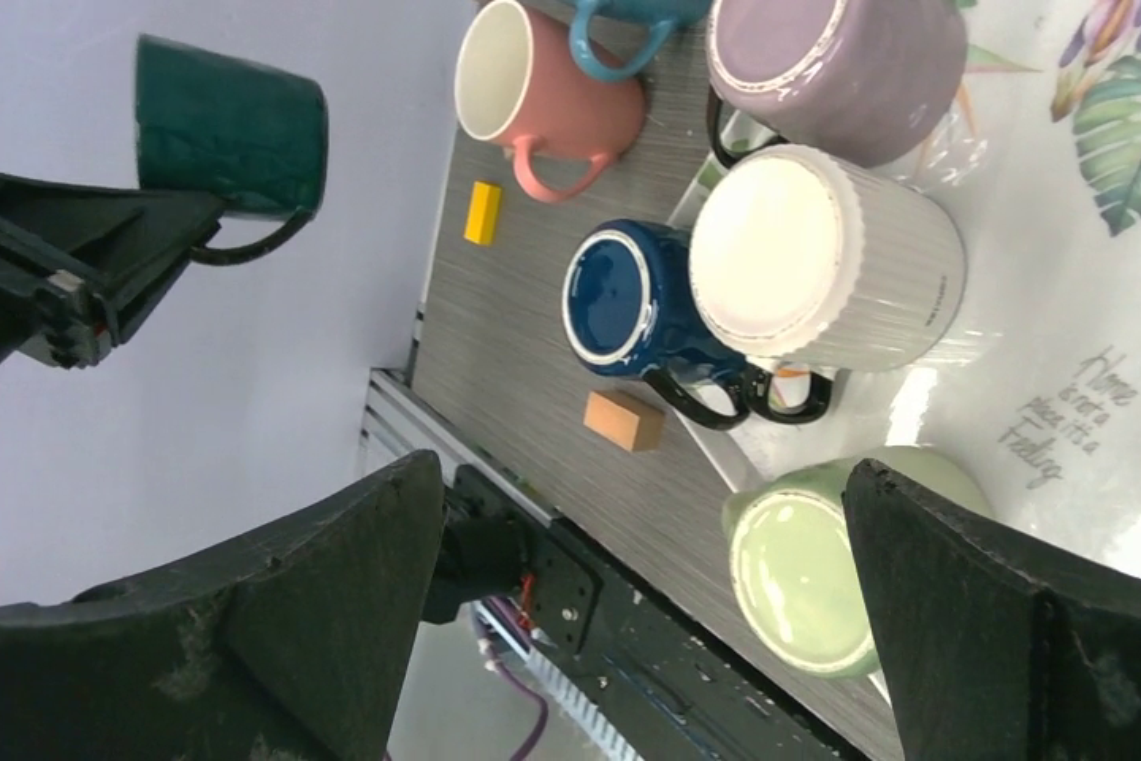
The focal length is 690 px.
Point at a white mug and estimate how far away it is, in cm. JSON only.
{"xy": [829, 265], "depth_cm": 24.8}
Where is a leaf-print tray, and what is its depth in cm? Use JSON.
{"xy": [1124, 384], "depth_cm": 26.6}
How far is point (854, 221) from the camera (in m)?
0.247
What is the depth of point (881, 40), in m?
0.269
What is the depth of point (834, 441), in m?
0.356
